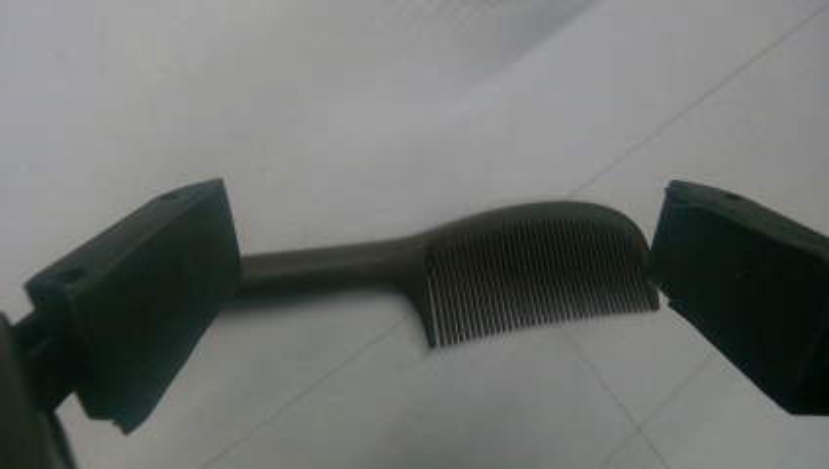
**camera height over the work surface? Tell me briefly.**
The camera is at 17.6 cm.

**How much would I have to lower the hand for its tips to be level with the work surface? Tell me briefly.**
The tips are 7.3 cm up.

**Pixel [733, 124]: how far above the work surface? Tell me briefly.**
It's 0.0 cm up.

